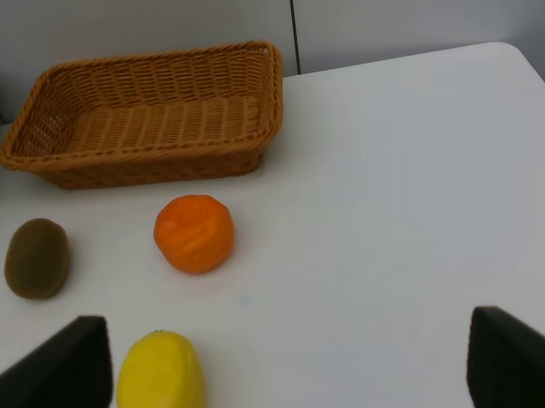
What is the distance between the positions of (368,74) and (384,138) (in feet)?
0.43

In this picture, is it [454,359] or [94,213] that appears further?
[94,213]

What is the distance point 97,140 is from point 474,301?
45.7 cm

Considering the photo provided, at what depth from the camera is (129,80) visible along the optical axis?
0.64m

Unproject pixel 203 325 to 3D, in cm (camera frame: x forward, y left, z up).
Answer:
(43.8, 6.0, -10.2)

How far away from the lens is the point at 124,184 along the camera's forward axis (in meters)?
0.57

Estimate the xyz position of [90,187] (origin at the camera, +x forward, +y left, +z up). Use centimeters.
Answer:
(57.0, 20.1, 1.9)

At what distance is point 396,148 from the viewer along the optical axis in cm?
56.8

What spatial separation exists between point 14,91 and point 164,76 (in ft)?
0.84

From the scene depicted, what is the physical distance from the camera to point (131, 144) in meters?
0.62

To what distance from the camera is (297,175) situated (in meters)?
0.56

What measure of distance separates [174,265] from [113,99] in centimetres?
30.0

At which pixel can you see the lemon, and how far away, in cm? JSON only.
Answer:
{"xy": [160, 372], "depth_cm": 34.9}

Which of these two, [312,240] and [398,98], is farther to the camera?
[398,98]

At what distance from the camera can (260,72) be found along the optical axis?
0.63 meters

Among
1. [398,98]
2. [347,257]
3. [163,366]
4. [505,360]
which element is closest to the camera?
[505,360]

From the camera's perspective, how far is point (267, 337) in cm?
42.5

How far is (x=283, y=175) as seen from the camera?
55.7 centimetres
